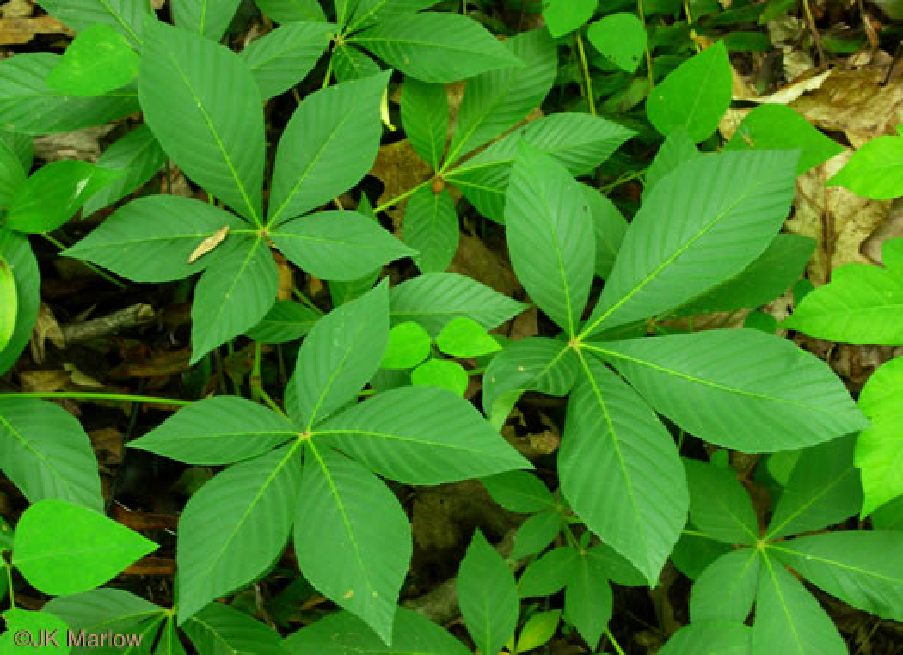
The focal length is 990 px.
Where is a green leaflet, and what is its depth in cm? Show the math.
Pixel: (737, 389)
Edge pixels: (589, 348), (864, 420)
Size in pixels = √((864 − 589)² + (420 − 348)²) = 284 px
Actual size ≈ 11.1 cm
Distance = focal length × actual size / size in pixels = 990 × 11.1 / 284 = 38.7 cm
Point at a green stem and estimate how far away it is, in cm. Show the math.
Pixel: (86, 263)
Edge pixels: (42, 234), (124, 287)
Size in pixels = √((124 − 42)² + (287 − 234)²) = 98 px
Actual size ≈ 5.1 cm
Distance = focal length × actual size / size in pixels = 990 × 5.1 / 98 = 51.5 cm
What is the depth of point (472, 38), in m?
0.468
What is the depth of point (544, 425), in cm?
53.7
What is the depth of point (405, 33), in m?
0.476
